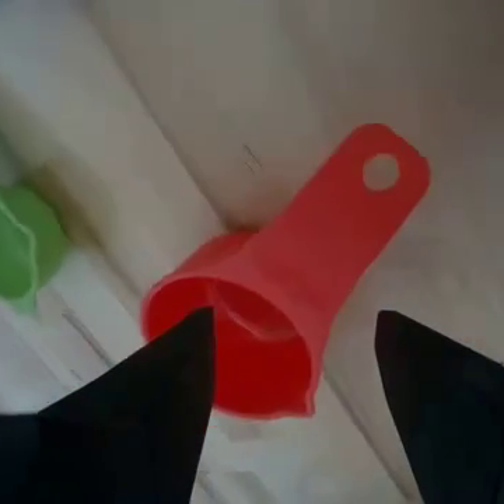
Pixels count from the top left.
> For the TCP to reach the red measuring cup @ (276, 275), what translation is needed in the TCP frame, in m? Format: JSON Count right and up and forward as positive.
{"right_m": -0.007, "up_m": 0.005, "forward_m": 0.027}
> side-to-side offset of the handle @ (312, 251) from fingertips
I need it in m. Format: JSON Use signs: + is right.
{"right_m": 0.004}
> Does the end effector need a leftward or rightward shift to align with the green cup @ (2, 247)? Format: JSON
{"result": "left"}
> how far till the fingertips are even with the handle @ (312, 251)
I need it in m. Format: JSON
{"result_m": 0.030}
